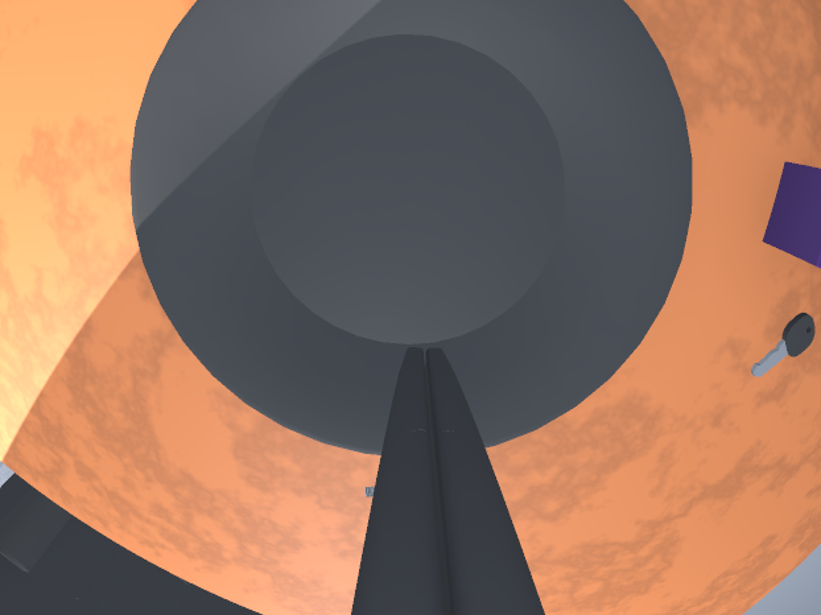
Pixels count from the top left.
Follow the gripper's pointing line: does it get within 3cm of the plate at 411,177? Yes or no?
No
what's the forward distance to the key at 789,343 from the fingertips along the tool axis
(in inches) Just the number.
1.2
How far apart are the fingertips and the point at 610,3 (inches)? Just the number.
4.8
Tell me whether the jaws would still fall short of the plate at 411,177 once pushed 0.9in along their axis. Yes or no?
Yes
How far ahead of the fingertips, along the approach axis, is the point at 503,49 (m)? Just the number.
0.036
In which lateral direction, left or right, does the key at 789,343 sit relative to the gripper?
right
